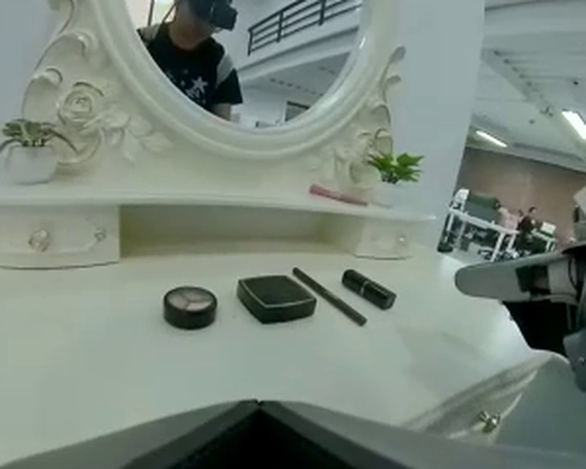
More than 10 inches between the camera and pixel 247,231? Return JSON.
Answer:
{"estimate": true}
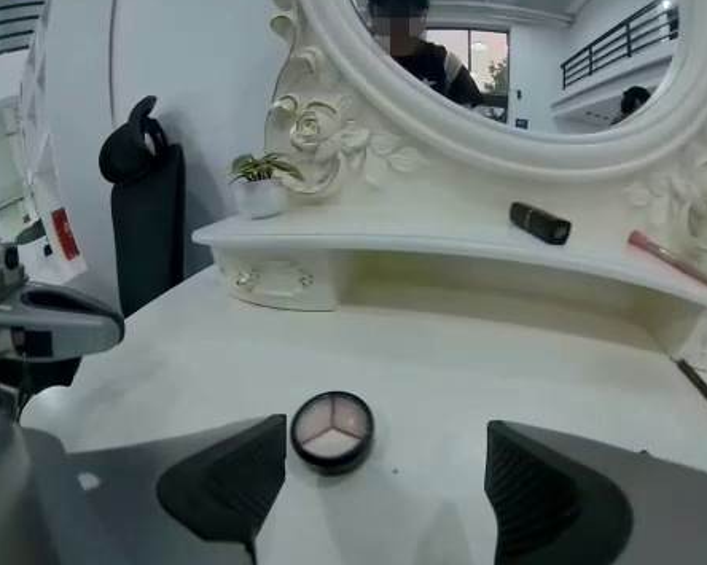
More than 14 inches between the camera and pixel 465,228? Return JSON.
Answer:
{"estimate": false}
